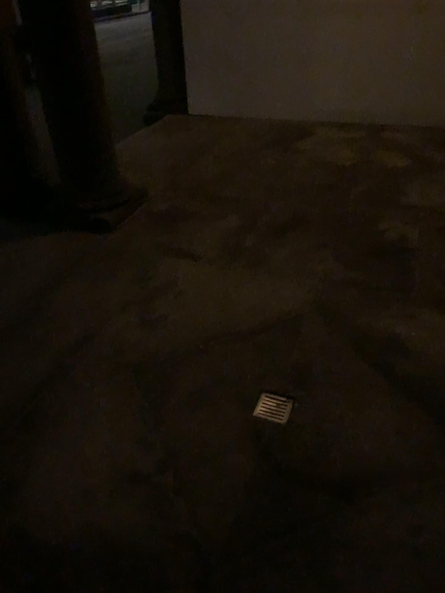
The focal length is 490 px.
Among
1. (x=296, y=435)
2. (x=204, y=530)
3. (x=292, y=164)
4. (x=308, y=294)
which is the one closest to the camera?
(x=204, y=530)

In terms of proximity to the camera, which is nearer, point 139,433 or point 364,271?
point 139,433

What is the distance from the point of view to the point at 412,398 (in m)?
2.03

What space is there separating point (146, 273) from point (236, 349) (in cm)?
89

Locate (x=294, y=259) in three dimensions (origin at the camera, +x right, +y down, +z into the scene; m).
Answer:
(0.45, -0.19, 3.01)

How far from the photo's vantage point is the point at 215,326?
8.16ft

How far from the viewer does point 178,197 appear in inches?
152

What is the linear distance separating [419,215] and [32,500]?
2934 mm

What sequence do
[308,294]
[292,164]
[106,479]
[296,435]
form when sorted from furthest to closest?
[292,164] → [308,294] → [296,435] → [106,479]

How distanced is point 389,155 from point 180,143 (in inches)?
80.0

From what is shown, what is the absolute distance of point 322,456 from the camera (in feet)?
5.94

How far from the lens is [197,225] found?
345cm

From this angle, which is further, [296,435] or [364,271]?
[364,271]

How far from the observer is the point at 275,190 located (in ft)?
12.8

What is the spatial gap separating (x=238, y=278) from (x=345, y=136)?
284cm

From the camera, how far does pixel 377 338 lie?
7.72ft

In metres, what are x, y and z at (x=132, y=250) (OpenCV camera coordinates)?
(-0.58, -0.26, 3.19)

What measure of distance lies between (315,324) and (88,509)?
135 centimetres

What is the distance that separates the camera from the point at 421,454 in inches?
70.9

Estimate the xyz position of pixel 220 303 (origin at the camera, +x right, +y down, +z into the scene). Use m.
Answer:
(-0.01, 0.07, 2.65)

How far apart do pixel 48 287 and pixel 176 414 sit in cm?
130

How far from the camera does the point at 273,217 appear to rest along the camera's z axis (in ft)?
11.5
